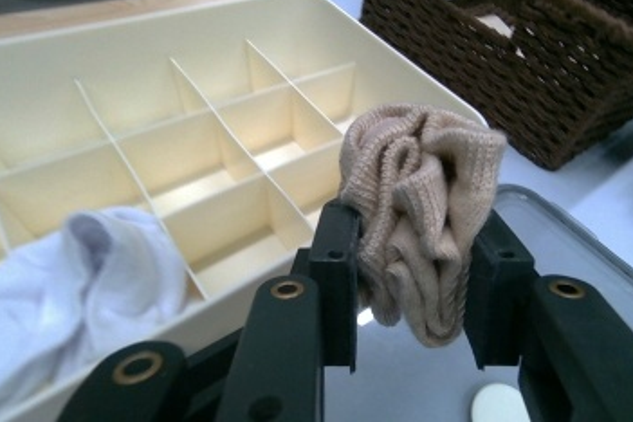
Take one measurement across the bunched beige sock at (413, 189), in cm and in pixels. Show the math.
Physical size ~ 5.3 cm
Edge pixels: (380, 321), (434, 108)
Size in the image = sqrt((434 - 380)**2 + (321 - 108)**2) = 220 px
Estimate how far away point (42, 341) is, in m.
0.131
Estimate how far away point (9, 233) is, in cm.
17.7
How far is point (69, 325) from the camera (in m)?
0.136
